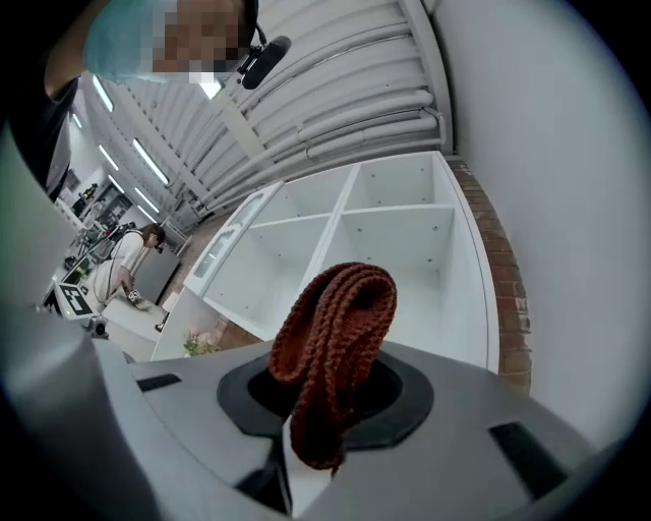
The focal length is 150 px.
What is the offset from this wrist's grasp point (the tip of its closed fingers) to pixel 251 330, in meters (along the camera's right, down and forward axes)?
(-0.144, 0.090, 0.169)

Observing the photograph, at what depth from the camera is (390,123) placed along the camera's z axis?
83.8 cm

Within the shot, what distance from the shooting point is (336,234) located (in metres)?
0.361

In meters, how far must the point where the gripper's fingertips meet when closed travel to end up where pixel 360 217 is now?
0.317

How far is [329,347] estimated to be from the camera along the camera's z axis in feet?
0.198

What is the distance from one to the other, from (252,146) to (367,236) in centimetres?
196.6

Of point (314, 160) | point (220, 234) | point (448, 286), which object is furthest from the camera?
point (314, 160)

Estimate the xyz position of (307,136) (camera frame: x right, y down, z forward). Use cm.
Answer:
(-15.5, -97.8, 103.6)

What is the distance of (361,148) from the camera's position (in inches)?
41.03

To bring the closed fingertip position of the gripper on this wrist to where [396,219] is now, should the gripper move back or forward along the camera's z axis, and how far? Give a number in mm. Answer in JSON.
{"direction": "forward", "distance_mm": 232}

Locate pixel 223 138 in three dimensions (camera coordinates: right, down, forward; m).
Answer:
(-1.476, -1.712, 1.604)

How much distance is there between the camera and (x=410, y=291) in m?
0.428

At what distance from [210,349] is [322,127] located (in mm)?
1544

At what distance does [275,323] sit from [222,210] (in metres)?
2.993

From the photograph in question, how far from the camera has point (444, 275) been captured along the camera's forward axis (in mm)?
347

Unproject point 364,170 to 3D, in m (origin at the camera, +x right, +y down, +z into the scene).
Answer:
(0.147, -0.347, 0.544)

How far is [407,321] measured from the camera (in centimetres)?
38.3

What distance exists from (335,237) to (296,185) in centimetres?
52.5

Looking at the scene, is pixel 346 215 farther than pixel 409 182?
No

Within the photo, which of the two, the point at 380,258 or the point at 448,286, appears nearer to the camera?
the point at 448,286

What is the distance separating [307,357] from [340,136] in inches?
55.40

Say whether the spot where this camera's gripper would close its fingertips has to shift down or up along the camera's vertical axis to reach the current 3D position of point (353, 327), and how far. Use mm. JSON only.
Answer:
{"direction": "up", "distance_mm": 21}

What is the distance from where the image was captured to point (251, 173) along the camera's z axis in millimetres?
1643

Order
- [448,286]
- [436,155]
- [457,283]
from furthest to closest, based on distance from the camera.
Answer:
[436,155] > [448,286] > [457,283]

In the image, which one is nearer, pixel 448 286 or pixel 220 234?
pixel 448 286

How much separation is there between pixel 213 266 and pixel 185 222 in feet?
15.269

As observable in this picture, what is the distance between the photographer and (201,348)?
0.533 meters
